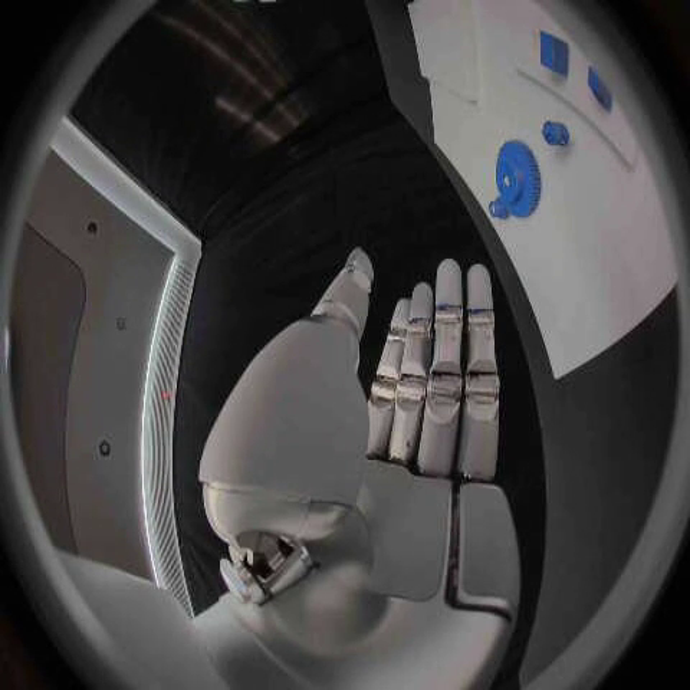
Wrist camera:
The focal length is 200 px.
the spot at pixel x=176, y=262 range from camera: 1.3m
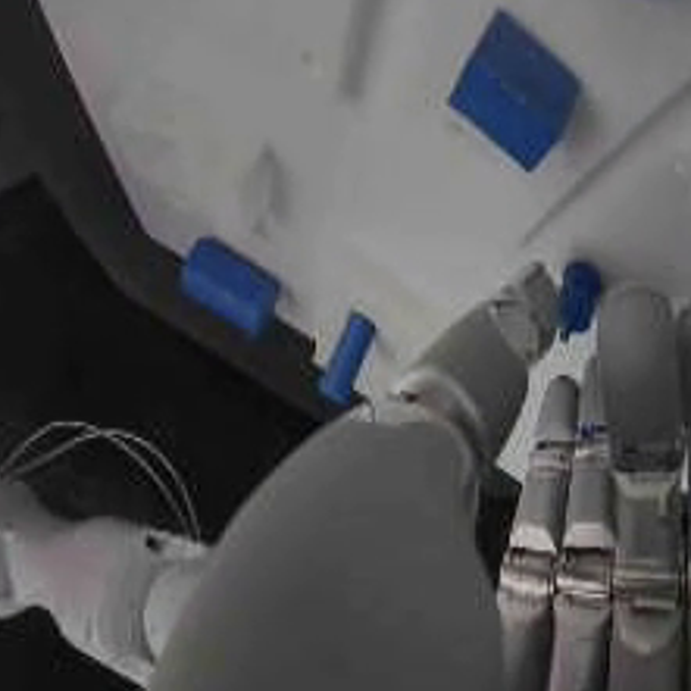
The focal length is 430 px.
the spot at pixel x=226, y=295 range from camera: 0.3m
